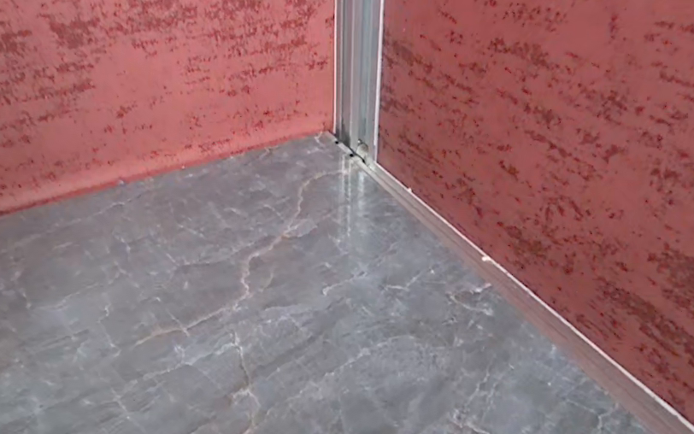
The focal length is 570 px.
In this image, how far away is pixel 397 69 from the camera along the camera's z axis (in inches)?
21.48

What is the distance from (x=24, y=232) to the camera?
1.366ft

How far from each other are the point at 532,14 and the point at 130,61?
31.1 centimetres

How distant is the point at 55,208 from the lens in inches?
17.55

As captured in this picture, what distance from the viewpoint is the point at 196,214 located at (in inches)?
17.40

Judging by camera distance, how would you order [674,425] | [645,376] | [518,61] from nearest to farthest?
1. [674,425]
2. [645,376]
3. [518,61]

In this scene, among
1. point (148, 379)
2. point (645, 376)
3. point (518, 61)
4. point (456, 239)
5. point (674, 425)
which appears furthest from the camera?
point (456, 239)

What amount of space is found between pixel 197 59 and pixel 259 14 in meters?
0.067

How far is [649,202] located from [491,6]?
16.5 centimetres

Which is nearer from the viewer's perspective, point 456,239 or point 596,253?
point 596,253

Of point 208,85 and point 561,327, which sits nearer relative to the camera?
point 561,327

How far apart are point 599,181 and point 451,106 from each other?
145mm

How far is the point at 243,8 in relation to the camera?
1.664 feet

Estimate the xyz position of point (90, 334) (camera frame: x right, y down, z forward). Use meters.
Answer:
(-0.160, 0.068, 0.336)

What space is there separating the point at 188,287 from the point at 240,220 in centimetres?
7.9

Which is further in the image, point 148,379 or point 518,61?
point 518,61

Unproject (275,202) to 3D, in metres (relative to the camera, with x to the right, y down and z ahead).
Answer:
(-0.060, -0.010, 0.459)

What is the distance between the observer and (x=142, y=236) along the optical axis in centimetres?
41.8

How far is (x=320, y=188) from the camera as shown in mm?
476

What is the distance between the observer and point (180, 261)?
1.295 ft

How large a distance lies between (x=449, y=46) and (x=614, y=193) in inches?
6.75

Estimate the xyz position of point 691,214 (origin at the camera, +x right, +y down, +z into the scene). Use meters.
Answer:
(0.182, 0.000, 0.335)

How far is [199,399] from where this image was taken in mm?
301
